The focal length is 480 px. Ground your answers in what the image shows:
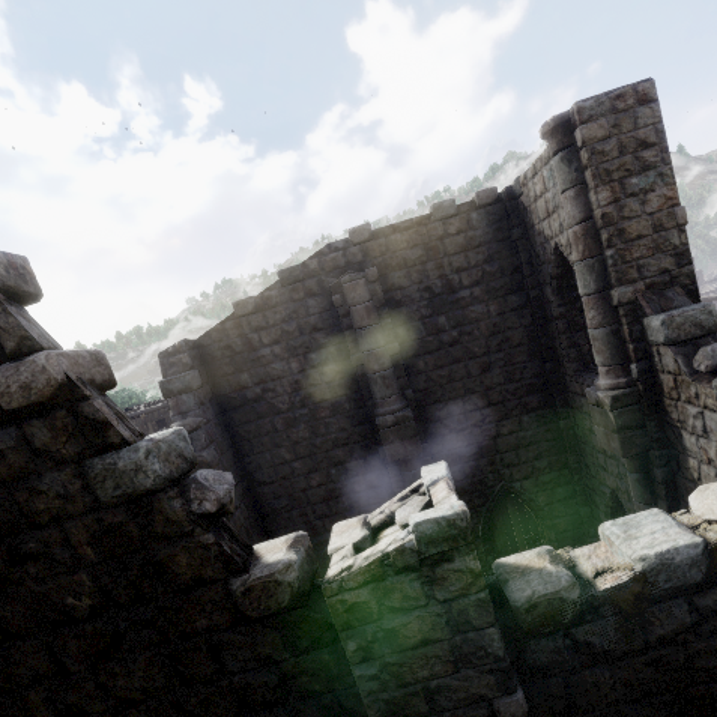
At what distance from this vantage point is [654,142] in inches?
309

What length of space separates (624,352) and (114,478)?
8092 mm

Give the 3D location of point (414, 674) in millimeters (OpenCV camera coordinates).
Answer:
(468, 2679, 3844)

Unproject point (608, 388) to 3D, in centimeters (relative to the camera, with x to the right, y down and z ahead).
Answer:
(457, 55, 856)

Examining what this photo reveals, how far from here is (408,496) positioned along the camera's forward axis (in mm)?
4831

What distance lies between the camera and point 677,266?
313 inches

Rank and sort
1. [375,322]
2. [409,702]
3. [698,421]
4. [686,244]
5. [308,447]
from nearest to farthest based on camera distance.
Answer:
1. [409,702]
2. [698,421]
3. [686,244]
4. [375,322]
5. [308,447]

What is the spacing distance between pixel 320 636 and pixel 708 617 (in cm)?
356

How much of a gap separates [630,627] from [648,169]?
707cm

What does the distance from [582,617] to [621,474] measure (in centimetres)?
747

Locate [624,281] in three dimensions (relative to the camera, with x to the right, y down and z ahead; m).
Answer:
(4.48, -1.28, 8.02)

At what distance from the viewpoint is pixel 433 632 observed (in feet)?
12.5

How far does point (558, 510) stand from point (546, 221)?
26.5 ft

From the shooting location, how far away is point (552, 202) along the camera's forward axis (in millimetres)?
10364

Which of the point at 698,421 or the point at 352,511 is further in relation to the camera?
the point at 352,511

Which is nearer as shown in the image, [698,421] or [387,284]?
[698,421]

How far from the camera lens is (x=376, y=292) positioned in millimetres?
12975

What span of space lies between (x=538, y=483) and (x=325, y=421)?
21.1ft

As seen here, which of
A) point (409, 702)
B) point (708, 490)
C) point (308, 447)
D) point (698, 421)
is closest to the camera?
point (409, 702)

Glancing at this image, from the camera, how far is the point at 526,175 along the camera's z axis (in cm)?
1139

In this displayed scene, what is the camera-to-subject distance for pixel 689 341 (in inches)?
290

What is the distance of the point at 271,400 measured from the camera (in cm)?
1366

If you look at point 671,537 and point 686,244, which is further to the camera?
point 686,244
